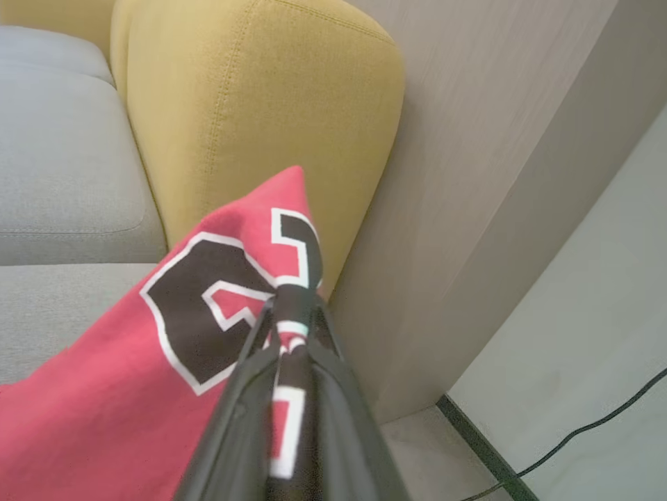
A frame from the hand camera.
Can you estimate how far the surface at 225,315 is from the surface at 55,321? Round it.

26 cm

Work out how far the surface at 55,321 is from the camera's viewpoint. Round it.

26 cm

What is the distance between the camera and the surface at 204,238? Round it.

11 cm

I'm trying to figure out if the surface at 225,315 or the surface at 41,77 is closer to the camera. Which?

The surface at 225,315

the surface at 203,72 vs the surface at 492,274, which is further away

The surface at 492,274

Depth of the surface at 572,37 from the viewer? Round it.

36 cm

